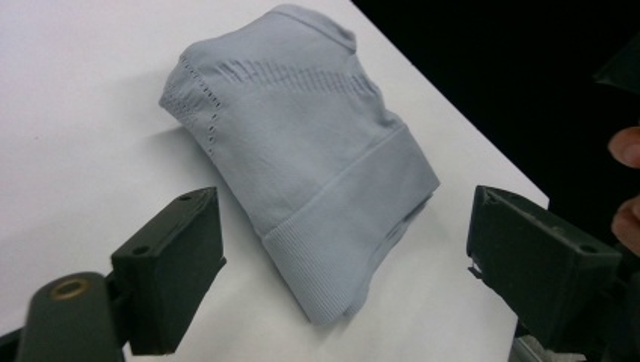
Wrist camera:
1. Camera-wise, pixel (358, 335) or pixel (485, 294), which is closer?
Pixel (358, 335)
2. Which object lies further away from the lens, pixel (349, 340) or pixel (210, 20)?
Pixel (210, 20)
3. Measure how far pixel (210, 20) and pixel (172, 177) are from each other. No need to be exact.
17 cm
